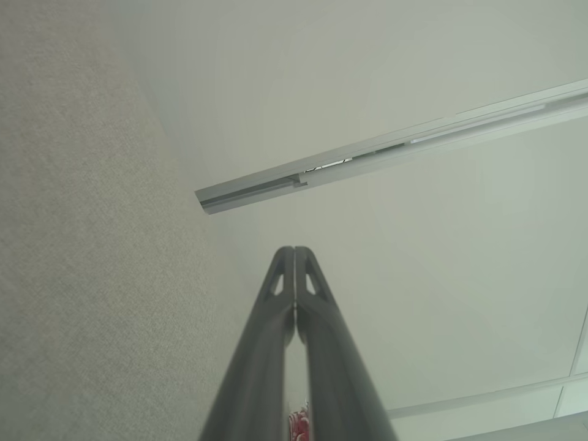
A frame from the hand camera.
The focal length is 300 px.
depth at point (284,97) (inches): 24.6
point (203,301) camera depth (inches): 13.1
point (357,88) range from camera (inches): 24.4
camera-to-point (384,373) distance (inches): 40.6
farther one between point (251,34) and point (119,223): point (251,34)
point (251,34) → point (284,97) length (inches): 4.9
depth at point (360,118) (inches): 25.5
